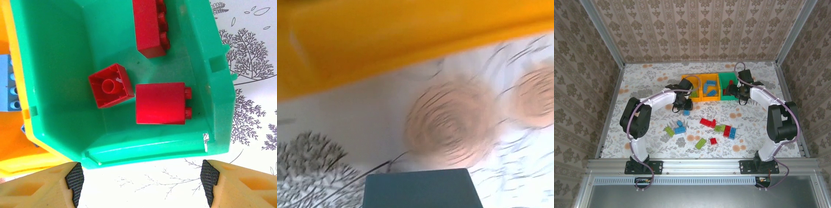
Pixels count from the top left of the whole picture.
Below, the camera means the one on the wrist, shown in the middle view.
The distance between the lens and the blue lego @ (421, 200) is 8.0 cm.
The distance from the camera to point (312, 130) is 11.1 cm.
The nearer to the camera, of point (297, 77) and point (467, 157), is point (297, 77).
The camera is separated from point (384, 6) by 6.6 cm.
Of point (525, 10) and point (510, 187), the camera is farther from point (510, 187).
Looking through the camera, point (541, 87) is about 12.2 cm away.
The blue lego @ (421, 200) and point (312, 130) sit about 5.5 cm from each other.
